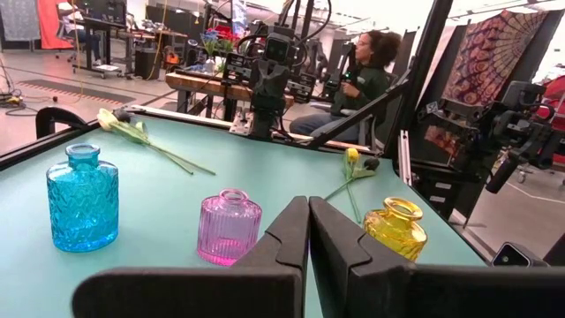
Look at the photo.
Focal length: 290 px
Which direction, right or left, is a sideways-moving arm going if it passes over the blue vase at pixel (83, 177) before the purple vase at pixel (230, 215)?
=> Right
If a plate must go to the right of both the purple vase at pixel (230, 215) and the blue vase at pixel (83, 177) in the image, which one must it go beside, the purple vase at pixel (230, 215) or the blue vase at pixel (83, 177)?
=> The purple vase
